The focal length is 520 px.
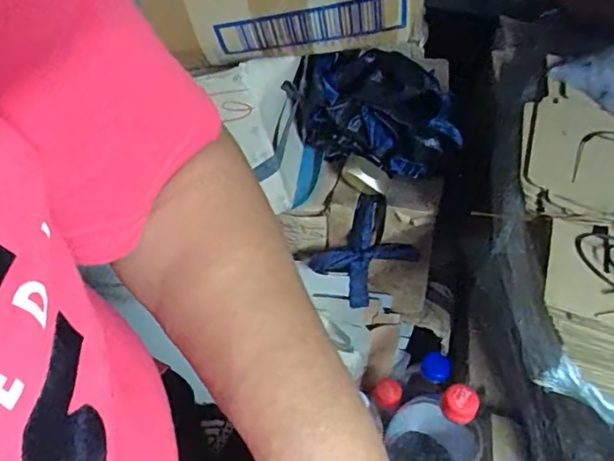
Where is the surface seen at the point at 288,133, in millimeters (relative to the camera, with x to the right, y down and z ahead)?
(-21, -109, 585)

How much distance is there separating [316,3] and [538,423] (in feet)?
1.415

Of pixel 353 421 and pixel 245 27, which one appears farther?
pixel 245 27

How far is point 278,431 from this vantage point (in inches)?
8.13

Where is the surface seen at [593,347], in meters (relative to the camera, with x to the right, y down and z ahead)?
(0.184, 0.075, 0.349)

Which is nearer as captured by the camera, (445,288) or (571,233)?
(571,233)

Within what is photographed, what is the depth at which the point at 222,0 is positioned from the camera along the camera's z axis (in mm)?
416

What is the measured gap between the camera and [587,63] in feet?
1.687

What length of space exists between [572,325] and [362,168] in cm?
25.7

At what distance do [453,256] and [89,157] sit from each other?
497 millimetres

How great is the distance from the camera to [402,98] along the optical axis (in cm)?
51.3

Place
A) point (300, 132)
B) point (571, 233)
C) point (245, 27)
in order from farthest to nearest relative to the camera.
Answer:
1. point (300, 132)
2. point (245, 27)
3. point (571, 233)

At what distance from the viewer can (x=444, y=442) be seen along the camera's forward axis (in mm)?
592

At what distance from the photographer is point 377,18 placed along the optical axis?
44.0cm

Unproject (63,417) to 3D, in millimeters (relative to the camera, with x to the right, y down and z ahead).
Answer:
(-70, 54, 148)

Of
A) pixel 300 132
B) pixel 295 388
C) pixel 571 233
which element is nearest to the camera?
pixel 295 388

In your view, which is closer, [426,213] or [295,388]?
[295,388]

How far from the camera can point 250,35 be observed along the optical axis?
0.451 meters

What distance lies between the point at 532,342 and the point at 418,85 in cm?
25.6

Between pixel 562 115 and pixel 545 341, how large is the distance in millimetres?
227

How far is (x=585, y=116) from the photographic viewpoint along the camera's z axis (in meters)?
0.483

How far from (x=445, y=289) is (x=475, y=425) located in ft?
0.500

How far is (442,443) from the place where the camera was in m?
0.592
